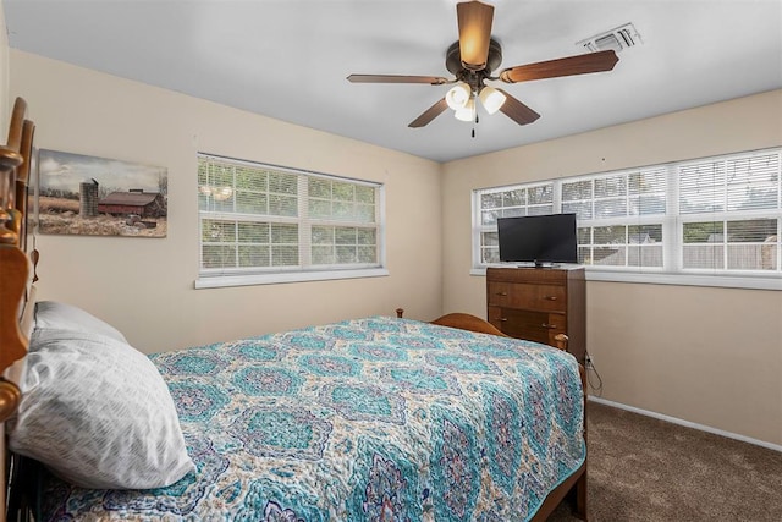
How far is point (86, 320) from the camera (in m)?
1.391
